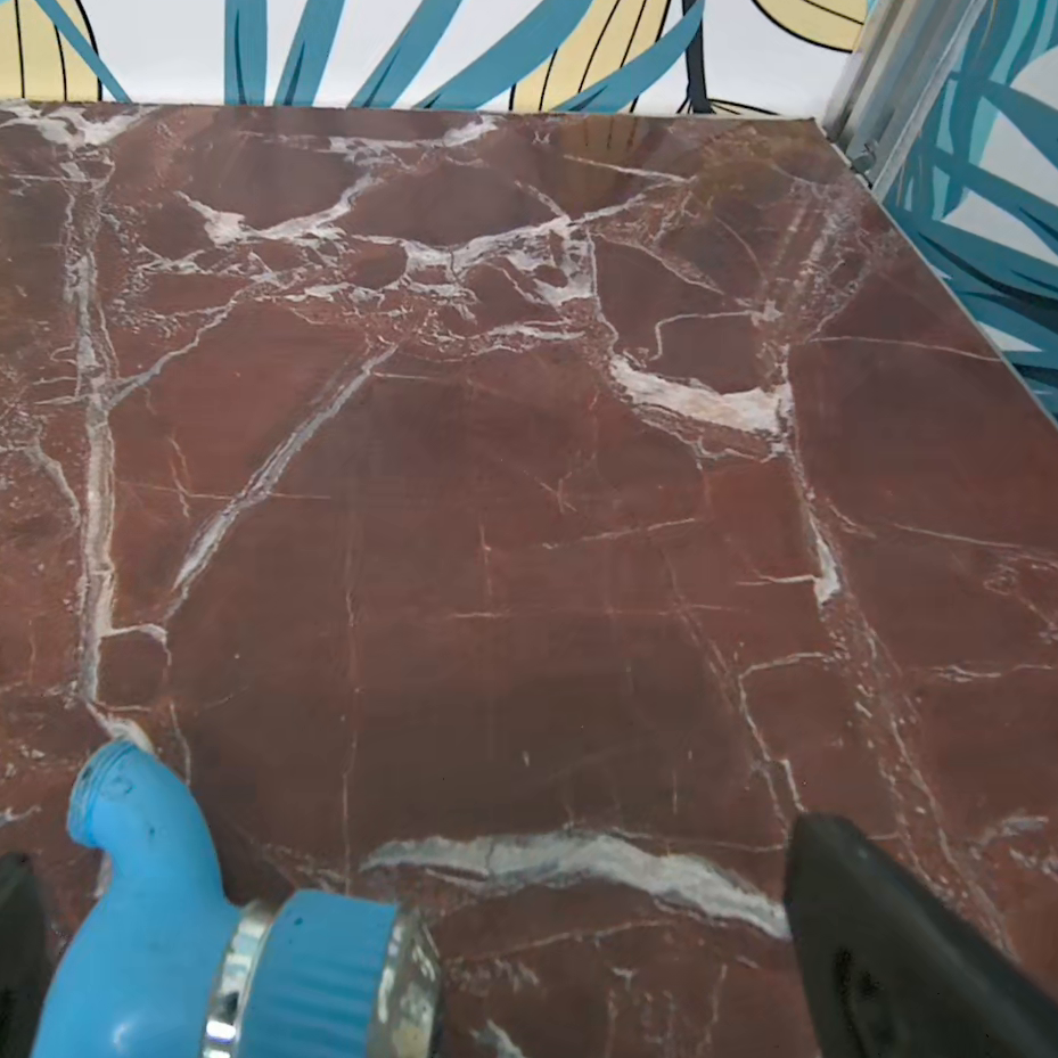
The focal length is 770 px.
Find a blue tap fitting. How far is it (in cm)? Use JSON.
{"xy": [267, 1010], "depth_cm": 12.7}
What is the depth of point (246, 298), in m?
0.29
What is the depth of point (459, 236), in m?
0.33
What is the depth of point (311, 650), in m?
0.20
